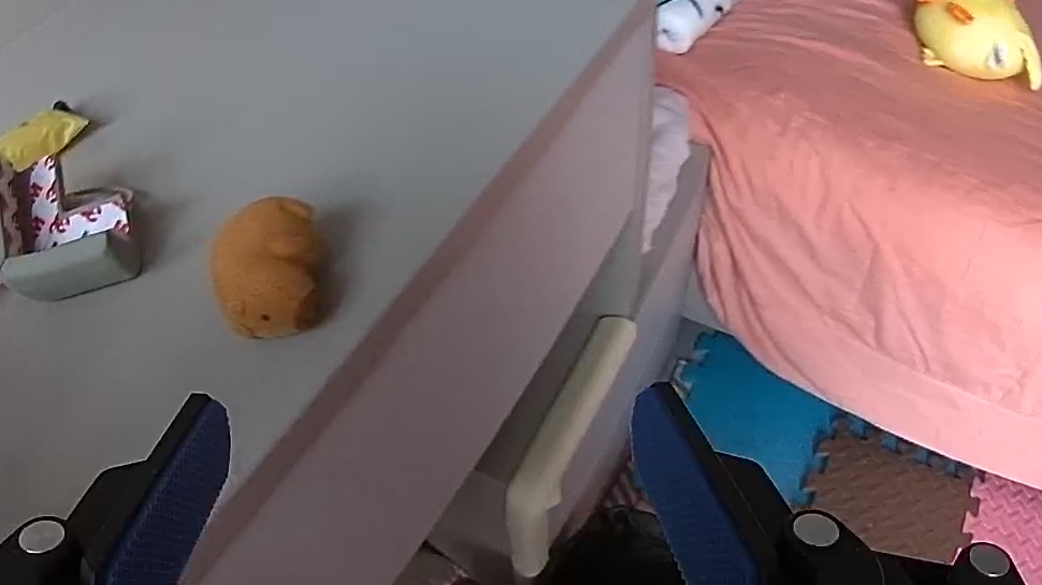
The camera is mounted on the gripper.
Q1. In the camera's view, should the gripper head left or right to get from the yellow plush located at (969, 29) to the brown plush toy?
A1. left

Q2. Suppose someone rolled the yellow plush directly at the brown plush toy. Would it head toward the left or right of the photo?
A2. left

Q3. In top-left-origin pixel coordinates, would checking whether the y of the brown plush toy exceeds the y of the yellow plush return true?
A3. yes

